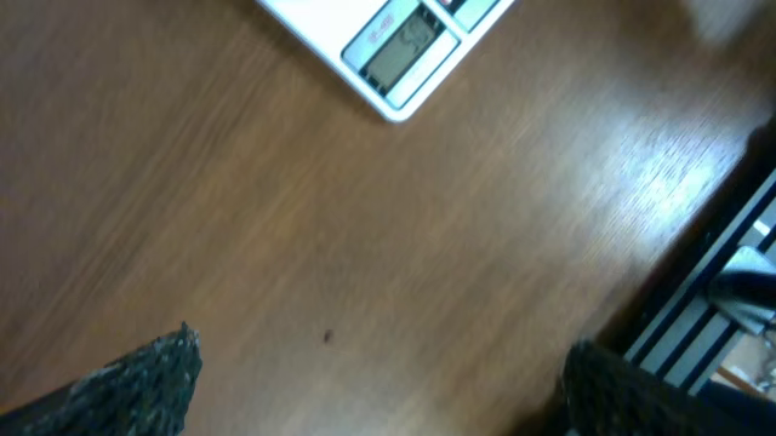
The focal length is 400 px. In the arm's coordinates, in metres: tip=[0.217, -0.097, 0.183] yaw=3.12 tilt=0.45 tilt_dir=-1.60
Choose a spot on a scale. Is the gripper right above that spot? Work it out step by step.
Scale: pixel (394, 42)
Spot straight below the gripper: (387, 263)
Offset right in the picture ~ 0.004 m
Offset up in the picture ~ 0.153 m
Picture right, in the arm's axes = (cos(yaw), sin(yaw)) = (cos(3.12), sin(3.12)) = (-1.000, 0.022)
Picture up, in the arm's axes = (-sin(yaw), cos(yaw)) = (-0.022, -1.000)
Move = offset right * picture right + offset up * picture up = 0.004 * (-1.000, 0.022) + 0.153 * (-0.022, -1.000) = (-0.007, -0.153) m
Target = tip + move = (0.217, -0.097) + (-0.007, -0.153) = (0.210, -0.250) m
Length of the move = sqrt((-0.007)**2 + (-0.153)**2) = 0.153 m
Lined up (within 0.02 m)? 0.153 >= 0.02, so no
